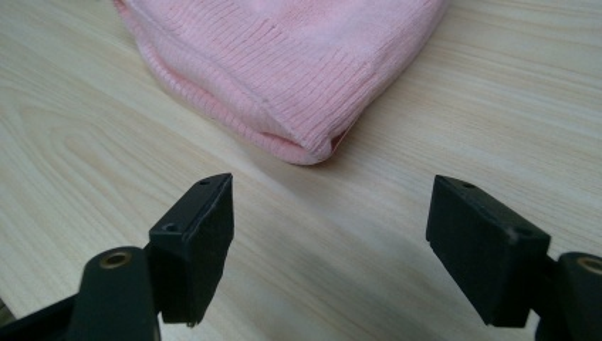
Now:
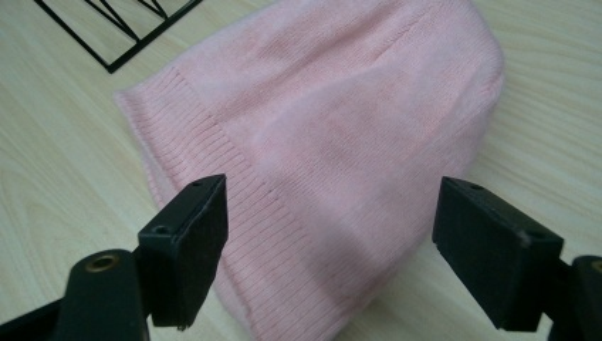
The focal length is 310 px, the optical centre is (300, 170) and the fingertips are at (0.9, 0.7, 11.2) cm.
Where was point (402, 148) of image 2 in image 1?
out of view
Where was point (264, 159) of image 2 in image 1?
[264, 9]
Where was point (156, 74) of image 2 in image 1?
out of view
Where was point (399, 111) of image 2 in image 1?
out of view
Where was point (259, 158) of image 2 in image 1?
[258, 9]
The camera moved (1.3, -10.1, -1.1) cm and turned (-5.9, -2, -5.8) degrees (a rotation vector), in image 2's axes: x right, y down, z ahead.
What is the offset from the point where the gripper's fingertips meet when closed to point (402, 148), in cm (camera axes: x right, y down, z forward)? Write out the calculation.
Match in image 1: out of view, so can't triangulate
Estimated depth ≈ 15.9 cm
Right of the camera = (x − centre x) × depth / focal length = (402 − 300) × 15.9 / 310 = 5.2 cm
Down from the camera = (y − centre y) × depth / focal length = (148 − 170) × 15.9 / 310 = -1.1 cm
Offset = (right, down, depth) − fingertips = (5.2, -1.1, 15.9) − (0.9, 0.7, 11.2) = (4.3, -1.8, 4.7) cm
Is that point where the fingertips would close? no
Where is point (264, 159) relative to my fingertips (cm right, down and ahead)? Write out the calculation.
Match in image 1: (264, 9)
Lens distortion: small
Corrected for the turn = (264, 9) rotated by (5.9, 2, 5.8) degrees = (292, -36)
Disparity in y = -36 − 159 = -195 px
Pixels from centre = -36 − 170 = -206 px
Depth = (focal length × move down − pixels from centre × move ahead) / disparity = (310 × (-10.1) − (-206) × (-1.1)) / (-195) = (-3131 − 226.6) / (-195) = -3357.6 / (-195) = 17.2 cm
Right of the camera = (x − centre x) × depth / focal length = (264 − 300) × 17.2 / 310 = -2.0 cm
Down from the camera = (y − centre y) × depth / focal length = (159 − 170) × 17.2 / 310 = -0.6 cm
Offset = (right, down, depth) − fingertips = (-2.0, -0.6, 17.2) − (0.9, 0.7, 11.2) = (-2.9, -1.3, 6.0) cm
Is that point where the fingertips would close? no
